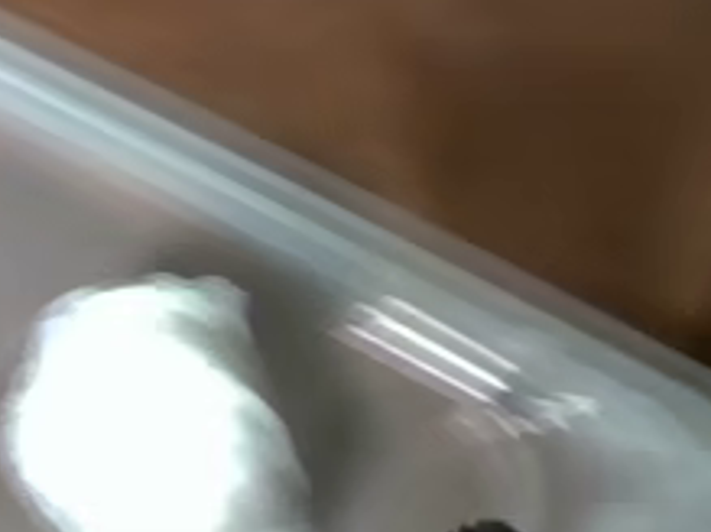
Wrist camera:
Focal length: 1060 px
Along the viewing direction, how far away is pixel 501,342? In millimeters, please. Tell me briefly. Answer: It's about 248 mm away.
nearer the camera? pixel 86,387 or pixel 410,377
Tell me briefly. Answer: Going with pixel 86,387.
What's the distance to the crumpled white tissue at pixel 163,475 from the camera position? In millimeters, please. Tell me briefly. Answer: Approximately 212 mm.
Pixel 248,491 closer than 90 mm to the lens? Answer: No
I'd like the distance from the camera to pixel 131,150. In millimeters, please. Tell me briefly. Answer: It's roughly 258 mm from the lens.
Say the depth of pixel 271,60. In millimeters, please. Tell me briefly. Answer: Roughly 259 mm.
What's the depth to pixel 345,420? In millimeters, please. Tell me briefly. Answer: I'd say 247 mm.
What distance is there between the crumpled white tissue at pixel 163,475 and pixel 86,387? In millimeters, please. Tell me briefly. Answer: It's about 24 mm.
